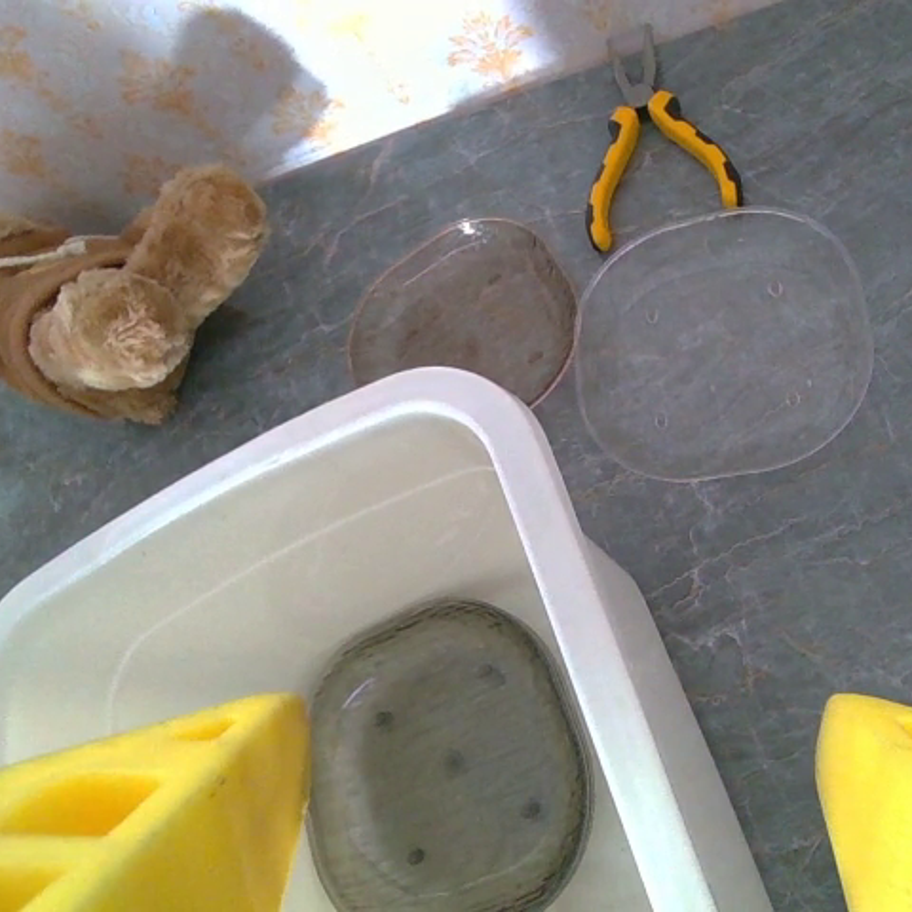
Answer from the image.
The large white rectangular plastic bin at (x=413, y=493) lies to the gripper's left.
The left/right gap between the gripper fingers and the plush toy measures 25 centimeters left.
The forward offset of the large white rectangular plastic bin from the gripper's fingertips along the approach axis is 18 centimeters.
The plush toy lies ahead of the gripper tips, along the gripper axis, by 31 centimeters.
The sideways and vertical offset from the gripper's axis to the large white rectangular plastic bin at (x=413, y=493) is 6 centimeters left and 6 centimeters down.
